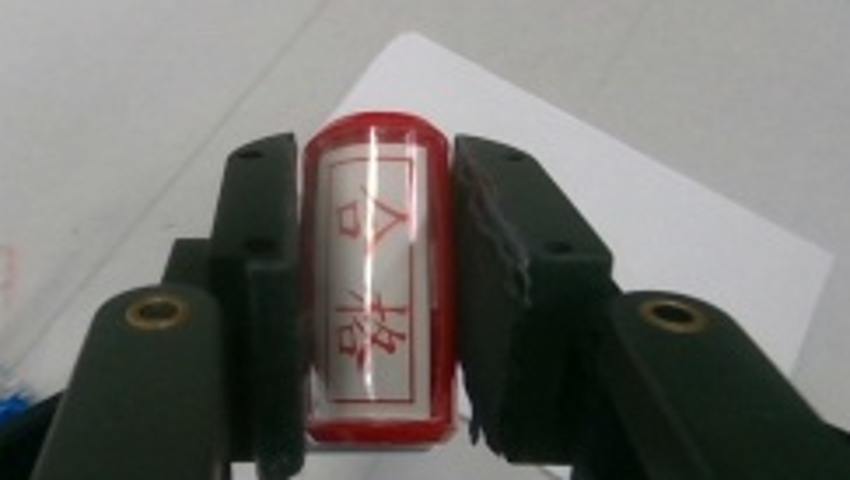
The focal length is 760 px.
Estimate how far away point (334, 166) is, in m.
0.109
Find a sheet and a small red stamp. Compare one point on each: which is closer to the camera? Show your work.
Sheet: at (662, 204), depth ≈ 22.6 cm
Small red stamp: at (379, 282), depth ≈ 10.4 cm
Depths: 10.4 < 22.6
Closer to the camera: small red stamp
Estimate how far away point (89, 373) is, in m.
0.070
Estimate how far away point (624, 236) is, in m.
0.221
